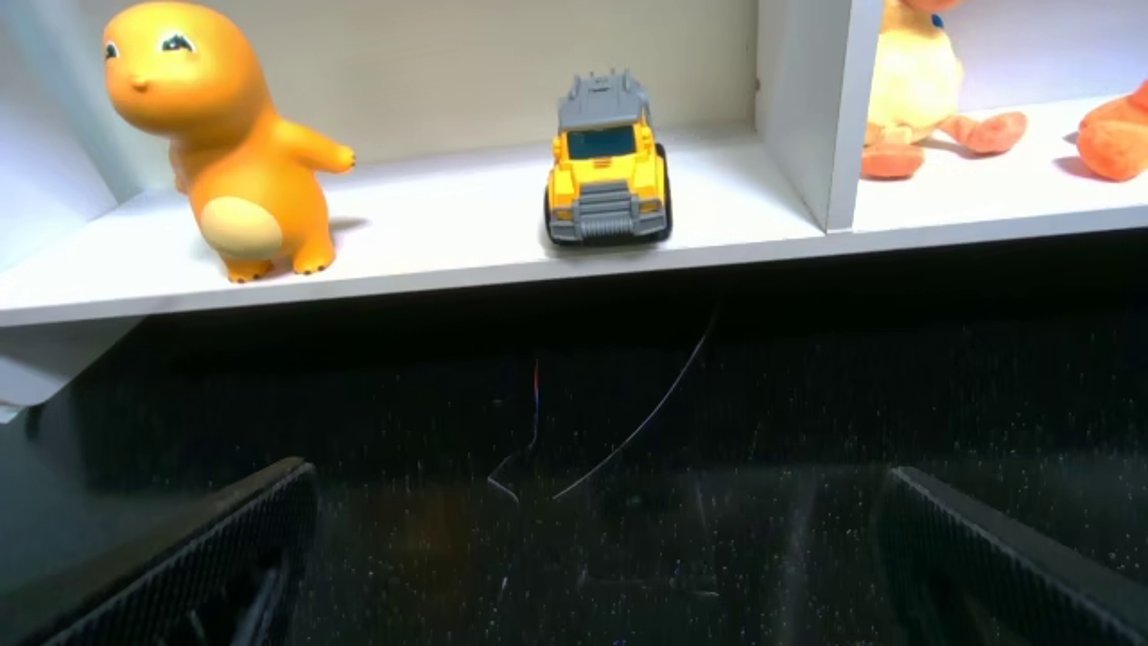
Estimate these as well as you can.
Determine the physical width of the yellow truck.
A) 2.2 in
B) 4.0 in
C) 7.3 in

A) 2.2 in

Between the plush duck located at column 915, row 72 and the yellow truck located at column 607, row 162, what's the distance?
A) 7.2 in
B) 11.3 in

A) 7.2 in

